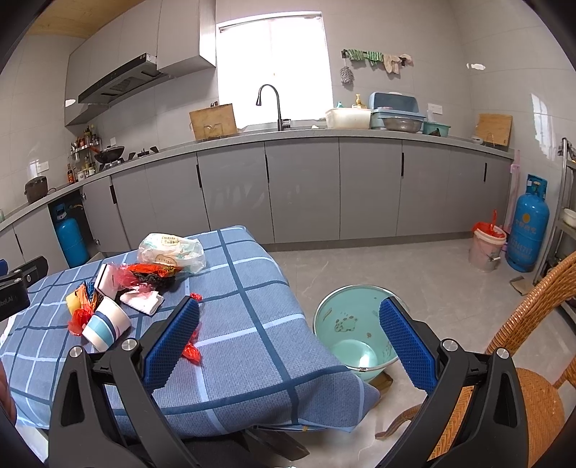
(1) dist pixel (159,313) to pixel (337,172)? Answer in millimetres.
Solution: It comes to 1156 mm.
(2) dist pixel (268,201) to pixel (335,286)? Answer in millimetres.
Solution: It comes to 628 mm.
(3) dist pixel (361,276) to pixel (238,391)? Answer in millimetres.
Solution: It comes to 1079 mm.
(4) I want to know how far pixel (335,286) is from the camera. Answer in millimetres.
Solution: Approximately 1136 mm.
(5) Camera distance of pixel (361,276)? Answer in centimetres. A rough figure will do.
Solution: Looks like 119 cm.
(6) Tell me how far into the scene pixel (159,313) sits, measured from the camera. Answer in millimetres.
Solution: Approximately 341 mm.
